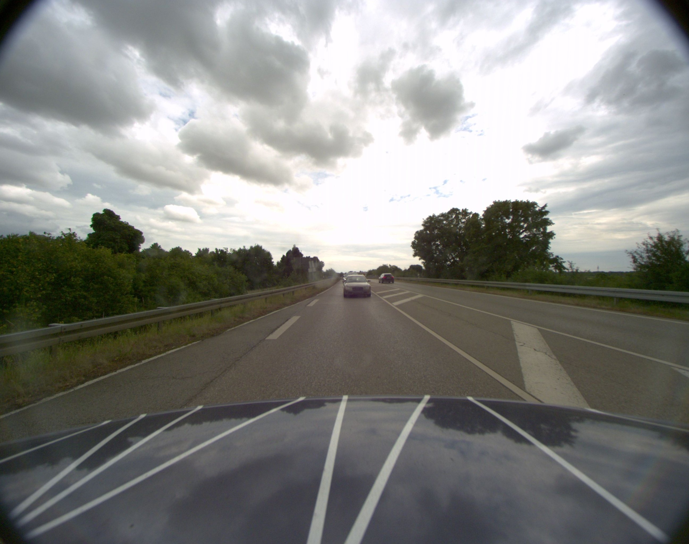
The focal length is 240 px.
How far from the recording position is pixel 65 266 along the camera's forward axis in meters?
11.2

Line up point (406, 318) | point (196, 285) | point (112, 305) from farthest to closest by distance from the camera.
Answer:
point (196, 285)
point (112, 305)
point (406, 318)

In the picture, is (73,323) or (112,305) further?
(112,305)

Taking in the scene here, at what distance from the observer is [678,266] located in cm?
850

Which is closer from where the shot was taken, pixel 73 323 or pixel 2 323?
pixel 2 323

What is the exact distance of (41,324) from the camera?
416 inches

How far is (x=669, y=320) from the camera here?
23.3ft

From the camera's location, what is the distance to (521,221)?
22282mm

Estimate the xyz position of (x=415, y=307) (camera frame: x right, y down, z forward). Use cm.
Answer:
(316, 150, 1100)

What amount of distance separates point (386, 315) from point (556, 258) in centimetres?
2291

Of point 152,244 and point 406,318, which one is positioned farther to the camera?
point 152,244

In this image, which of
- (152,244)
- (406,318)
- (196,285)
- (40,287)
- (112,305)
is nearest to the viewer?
(406,318)

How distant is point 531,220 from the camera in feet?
70.7

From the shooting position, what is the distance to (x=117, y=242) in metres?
18.9

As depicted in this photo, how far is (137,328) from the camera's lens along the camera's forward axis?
17.1 feet

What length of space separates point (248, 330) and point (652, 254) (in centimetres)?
1468

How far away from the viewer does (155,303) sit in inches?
636

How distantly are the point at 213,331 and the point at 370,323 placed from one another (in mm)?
4651

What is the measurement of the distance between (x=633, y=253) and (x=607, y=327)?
559cm

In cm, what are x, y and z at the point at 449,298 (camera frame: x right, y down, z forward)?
(612, 138, 1422)

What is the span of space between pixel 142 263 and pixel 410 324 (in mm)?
18887

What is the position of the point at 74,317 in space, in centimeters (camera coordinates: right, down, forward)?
(-1312, 206, 1171)

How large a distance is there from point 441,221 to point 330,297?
22.1m
